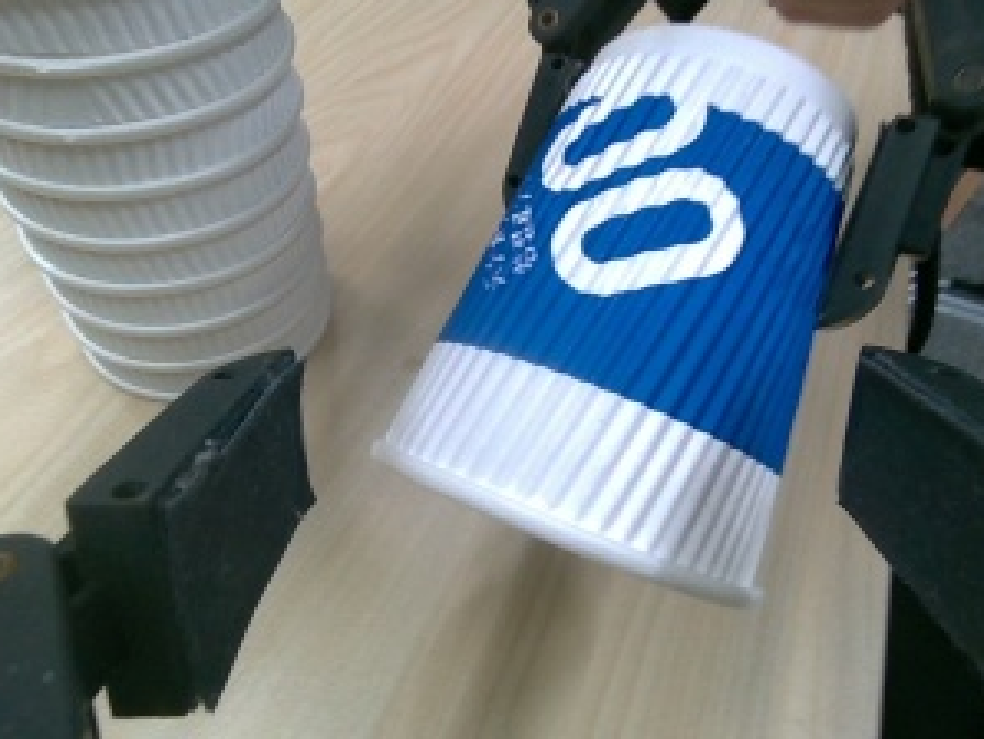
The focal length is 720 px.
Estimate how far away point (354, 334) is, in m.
0.237
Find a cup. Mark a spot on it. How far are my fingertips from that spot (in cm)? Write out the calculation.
Where the fingertips would meet: at (566, 391), depth ≈ 11.4 cm
Cup: at (599, 407), depth ≈ 10.5 cm
Forward = object depth − fingertip depth = 10.5 − 11.4 = -0.9 cm
Right of the fingertips ≈ 0.4 cm
Down from the fingertips ≈ 0.2 cm
Straight-line distance = √(forward² + right² + down²) = √((-0.9)² + 0.4² + 0.2²) = 1.0 cm
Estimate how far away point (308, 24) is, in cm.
37.7
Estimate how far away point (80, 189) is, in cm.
15.5
